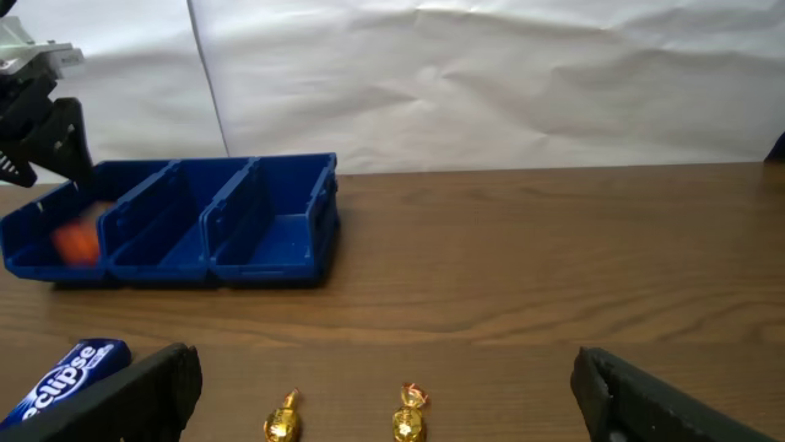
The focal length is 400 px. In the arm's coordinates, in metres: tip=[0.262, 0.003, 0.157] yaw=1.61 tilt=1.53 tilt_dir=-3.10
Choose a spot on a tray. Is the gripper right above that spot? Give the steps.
Tray: pixel (276, 233)
Going straight down, the gripper lands: below the picture
Error right in the picture ≈ -0.151 m
Error up in the picture ≈ 0.328 m
Picture right, in the arm's axes = (cos(yaw), sin(yaw)) = (cos(1.61), sin(1.61)) = (-0.039, 0.999)
Picture up, in the arm's axes = (-sin(yaw), cos(yaw)) = (-0.999, -0.039)
Move = error right * picture right + error up * picture up = -0.151 * (-0.039, 0.999) + 0.328 * (-0.999, -0.039) = (-0.322, -0.164) m
Target = tip + move = (0.262, 0.003) + (-0.322, -0.164) = (-0.060, -0.161) m
Length of the move = sqrt((-0.322)^2 + (-0.164)^2) = 0.361 m
Lined up (within 0.02 m)? 0.361 >= 0.02, so no
